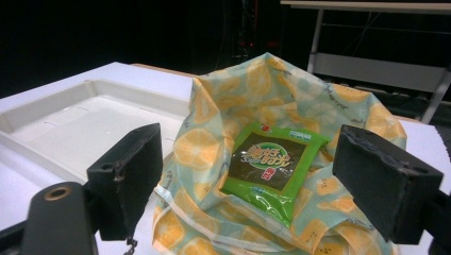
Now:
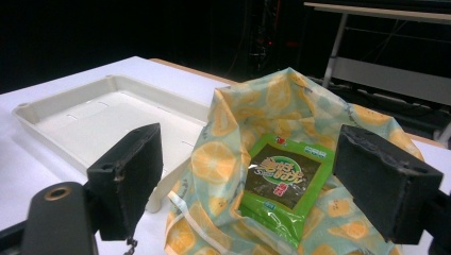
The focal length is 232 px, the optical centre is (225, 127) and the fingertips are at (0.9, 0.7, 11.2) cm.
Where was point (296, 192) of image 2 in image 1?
[284, 175]
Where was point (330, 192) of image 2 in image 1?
[317, 172]
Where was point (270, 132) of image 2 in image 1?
[255, 121]
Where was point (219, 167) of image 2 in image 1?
[203, 153]
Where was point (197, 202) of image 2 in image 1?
[181, 188]
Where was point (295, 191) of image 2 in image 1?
[283, 174]
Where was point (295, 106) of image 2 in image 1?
[276, 92]
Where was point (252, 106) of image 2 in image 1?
[233, 94]
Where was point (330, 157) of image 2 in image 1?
[315, 139]
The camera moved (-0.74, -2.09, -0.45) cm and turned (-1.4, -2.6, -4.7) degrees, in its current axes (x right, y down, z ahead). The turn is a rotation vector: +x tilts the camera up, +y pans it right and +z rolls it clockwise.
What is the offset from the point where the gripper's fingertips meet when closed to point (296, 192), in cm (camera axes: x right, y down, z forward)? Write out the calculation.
Match in image 1: (284, 175)
Lens distortion: small
Corrected for the turn = (284, 175) rotated by (1.4, 2.6, 4.7) degrees = (291, 175)
Parallax in y = 175 - 192 = -17 px
Pixels from centre = 175 - 127 = 48 px
Depth = (focal length * move down - pixels from centre * move ahead) / parallax = (232 * (-2.09) - 48 * (-0.45)) / (-17) = (-484.88 - (-21.6)) / (-17) = -463.28 / (-17) = 27.3 cm
Right of the camera = (x - centre x) * depth / focal length = (296 - 225) * 27.3 / 232 = 8.4 cm
Down from the camera = (y - centre y) * depth / focal length = (192 - 127) * 27.3 / 232 = 7.6 cm
Offset = (right, down, depth) - fingertips = (8.4, 7.6, 27.3) - (0.9, 0.7, 11.2) = (7.5, 6.9, 16.1) cm
Between the fingers? no
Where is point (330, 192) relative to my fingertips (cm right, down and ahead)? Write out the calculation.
Match in image 1: (317, 172)
Lens distortion: small
Corrected for the turn = (317, 172) rotated by (1.4, 2.6, 4.7) degrees = (325, 175)
Parallax in y = 175 - 192 = -17 px
Pixels from centre = 175 - 127 = 48 px
Depth = (focal length * move down - pixels from centre * move ahead) / parallax = (232 * (-2.09) - 48 * (-0.45)) / (-17) = (-484.88 - (-21.6)) / (-17) = -463.28 / (-17) = 27.3 cm
Right of the camera ~ 12.4 cm
Down from the camera ~ 7.8 cm
Offset = (right, down, depth) - fingertips = (12.4, 7.8, 27.3) - (0.9, 0.7, 11.2) = (11.5, 7.1, 16.1) cm
Between the fingers? no
